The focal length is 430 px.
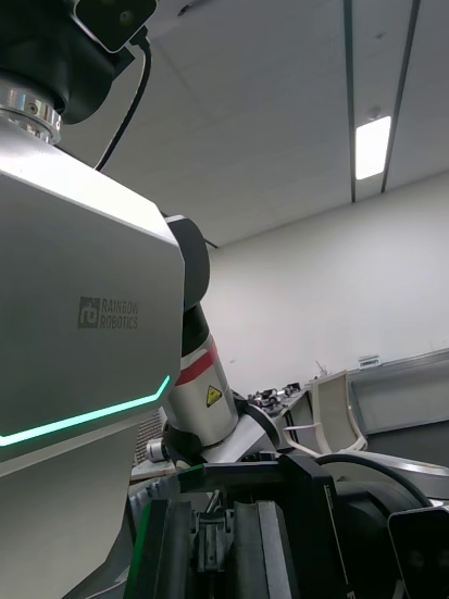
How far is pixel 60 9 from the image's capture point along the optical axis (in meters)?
0.244

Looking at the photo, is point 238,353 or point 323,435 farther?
point 238,353

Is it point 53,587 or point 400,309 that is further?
point 400,309

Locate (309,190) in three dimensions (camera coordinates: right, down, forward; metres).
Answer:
(0.917, -1.178, 4.661)

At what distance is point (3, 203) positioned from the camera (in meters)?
0.165

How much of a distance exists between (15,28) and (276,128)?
3.429 meters

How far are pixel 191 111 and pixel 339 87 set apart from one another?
1.060 metres

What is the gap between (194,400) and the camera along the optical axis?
0.502 meters

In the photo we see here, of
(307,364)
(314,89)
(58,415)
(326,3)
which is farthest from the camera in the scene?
(307,364)

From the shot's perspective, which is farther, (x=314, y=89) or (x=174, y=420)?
(x=314, y=89)

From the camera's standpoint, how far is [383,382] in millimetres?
4787

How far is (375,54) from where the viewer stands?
9.142ft

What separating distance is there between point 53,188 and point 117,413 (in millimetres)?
131

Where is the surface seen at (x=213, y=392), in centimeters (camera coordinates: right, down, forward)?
(-1.3, 11.3, 51.5)

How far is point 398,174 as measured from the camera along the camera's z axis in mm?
4720

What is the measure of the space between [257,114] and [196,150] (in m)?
0.581

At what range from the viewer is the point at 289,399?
4331 mm

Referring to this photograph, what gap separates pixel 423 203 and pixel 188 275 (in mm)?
5155

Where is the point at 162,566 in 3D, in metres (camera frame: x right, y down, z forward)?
(-0.013, 0.055, 0.085)

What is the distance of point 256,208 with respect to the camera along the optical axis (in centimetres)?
485.5

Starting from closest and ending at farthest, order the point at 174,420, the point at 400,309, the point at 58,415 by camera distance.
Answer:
1. the point at 58,415
2. the point at 174,420
3. the point at 400,309

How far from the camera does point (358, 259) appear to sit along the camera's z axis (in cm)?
514.1

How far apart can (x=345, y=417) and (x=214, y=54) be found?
2499mm
